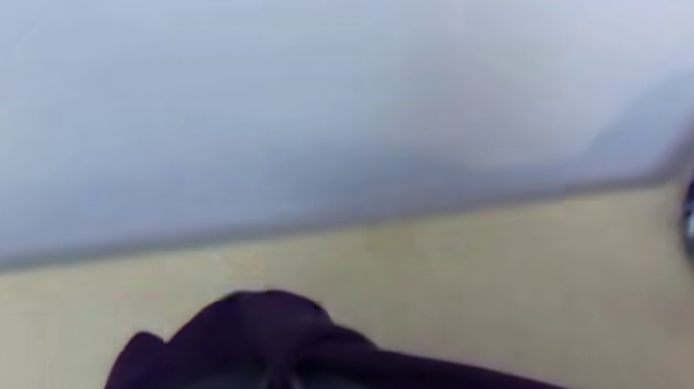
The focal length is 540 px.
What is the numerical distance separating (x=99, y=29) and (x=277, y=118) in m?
0.14

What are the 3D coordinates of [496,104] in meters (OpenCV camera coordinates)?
(0.124, -0.074, 0.429)

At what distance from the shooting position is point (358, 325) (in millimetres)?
356

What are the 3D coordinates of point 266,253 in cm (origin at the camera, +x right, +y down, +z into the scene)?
(-5.7, 4.1, 37.6)

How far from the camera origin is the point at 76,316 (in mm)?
317

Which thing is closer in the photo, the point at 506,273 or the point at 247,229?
the point at 506,273

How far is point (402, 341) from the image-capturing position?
356 millimetres

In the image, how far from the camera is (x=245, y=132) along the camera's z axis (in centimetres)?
36.6

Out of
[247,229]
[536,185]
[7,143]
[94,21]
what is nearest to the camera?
[94,21]

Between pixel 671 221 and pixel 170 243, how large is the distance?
19.27 inches

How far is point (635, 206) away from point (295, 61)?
0.37 m

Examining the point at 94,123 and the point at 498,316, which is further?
the point at 498,316

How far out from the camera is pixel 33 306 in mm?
312

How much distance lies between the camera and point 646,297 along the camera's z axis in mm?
424

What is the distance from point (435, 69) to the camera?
0.38m

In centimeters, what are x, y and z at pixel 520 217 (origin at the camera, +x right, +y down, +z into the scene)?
(14.8, 1.8, 44.6)

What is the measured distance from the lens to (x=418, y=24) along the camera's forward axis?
337 mm

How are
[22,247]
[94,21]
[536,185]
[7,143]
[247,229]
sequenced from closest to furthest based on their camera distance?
[94,21] < [7,143] < [22,247] < [247,229] < [536,185]

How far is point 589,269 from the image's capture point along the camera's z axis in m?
0.43

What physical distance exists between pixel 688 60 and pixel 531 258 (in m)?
0.28

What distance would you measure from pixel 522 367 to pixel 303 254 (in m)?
0.18

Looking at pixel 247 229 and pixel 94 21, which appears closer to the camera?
pixel 94 21

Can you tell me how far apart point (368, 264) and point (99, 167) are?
202 millimetres
